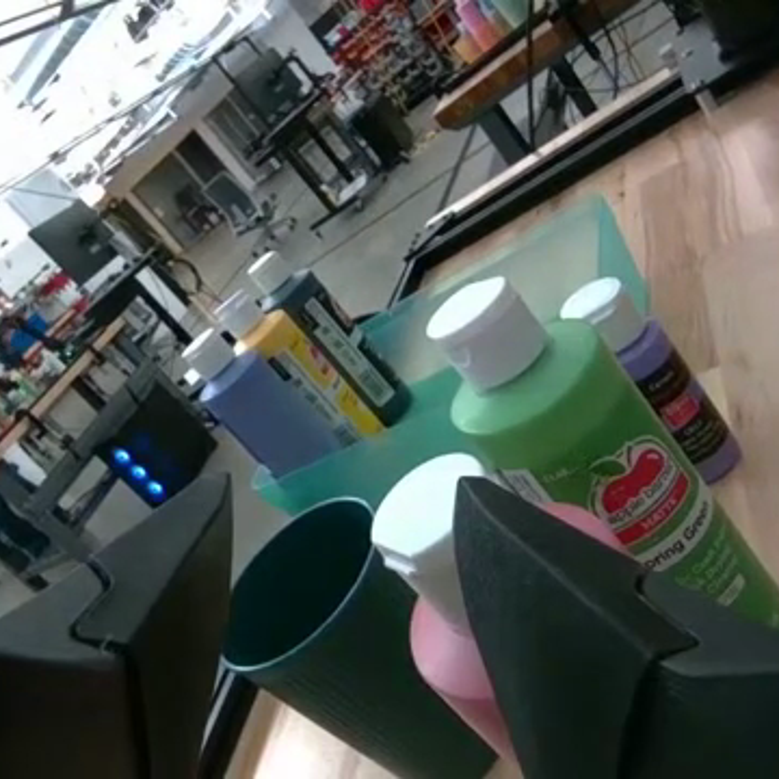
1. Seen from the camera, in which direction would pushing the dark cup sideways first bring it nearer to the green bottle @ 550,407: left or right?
right
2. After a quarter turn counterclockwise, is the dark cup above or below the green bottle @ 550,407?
below
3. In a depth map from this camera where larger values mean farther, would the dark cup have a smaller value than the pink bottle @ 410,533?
no
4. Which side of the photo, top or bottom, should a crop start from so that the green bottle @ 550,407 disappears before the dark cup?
top
